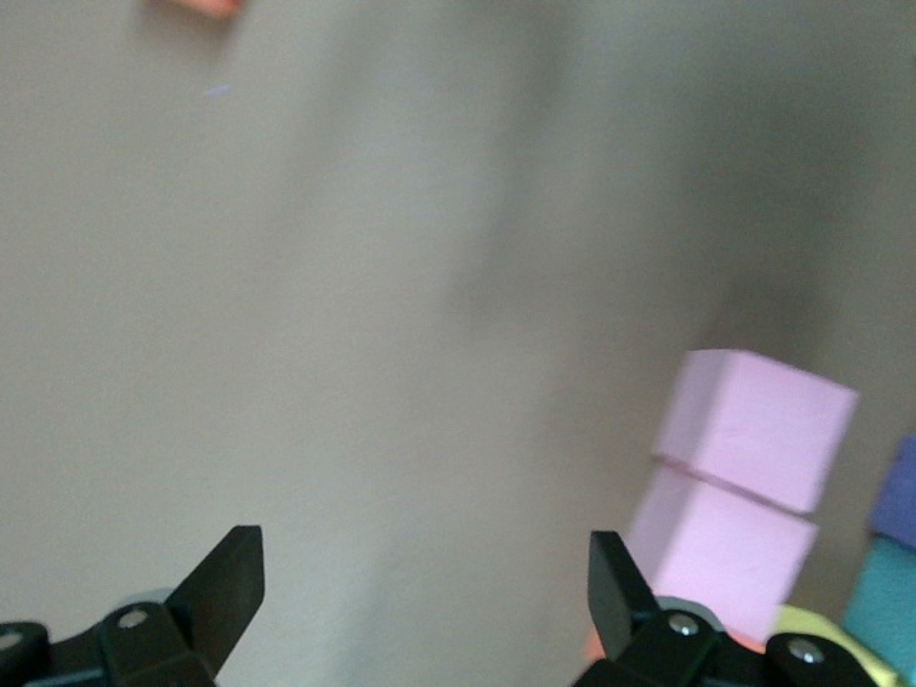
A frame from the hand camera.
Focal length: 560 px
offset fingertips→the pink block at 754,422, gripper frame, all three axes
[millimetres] 146 millimetres to the right, 20 millimetres up and 94 millimetres forward from the fingertips.
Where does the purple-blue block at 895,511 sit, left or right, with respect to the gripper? The purple-blue block at 895,511? right.
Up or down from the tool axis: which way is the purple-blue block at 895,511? For pointing at the purple-blue block at 895,511, the required vertical shift in the gripper's own frame is down.
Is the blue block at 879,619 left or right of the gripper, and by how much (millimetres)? Maybe 239 millimetres to the right.
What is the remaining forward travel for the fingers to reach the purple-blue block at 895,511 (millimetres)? Something like 136 millimetres.
